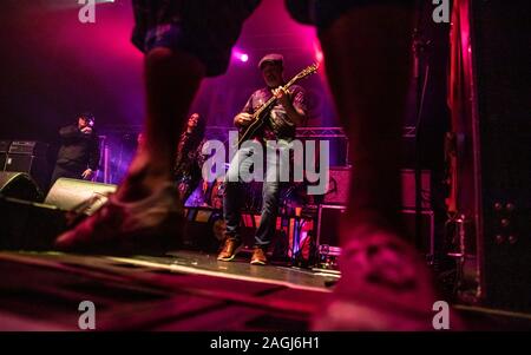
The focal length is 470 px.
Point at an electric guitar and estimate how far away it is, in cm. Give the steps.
Position in the image: (268, 105)
Edge pixels: (238, 145), (314, 63)
Size in the image = √((314 − 238)² + (145 − 63)²) = 112 px
Actual size ≈ 90.8 cm
Distance = focal length × actual size ÷ size in the image = 470 × 90.8 ÷ 112 = 381.0 cm
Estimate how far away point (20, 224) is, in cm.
173.3
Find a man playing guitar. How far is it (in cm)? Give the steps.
Position in the image: (275, 132)
Edge pixels: (230, 260), (282, 57)
Size in the image = √((282 − 230)² + (260 − 57)²) = 210 px
Actual size ≈ 166.3 cm
Distance = focal length × actual size ÷ size in the image = 470 × 166.3 ÷ 210 = 372.2 cm
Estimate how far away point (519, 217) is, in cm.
174.4
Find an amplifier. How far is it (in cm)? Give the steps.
Position in the image: (407, 186)
Edge pixels: (328, 185), (430, 189)
Size in the image = √((430 − 328)² + (189 − 185)²) = 102 px
Actual size ≈ 106.0 cm
Distance = focal length × actual size ÷ size in the image = 470 × 106.0 ÷ 102 = 488.4 cm
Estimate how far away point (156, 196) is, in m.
1.53
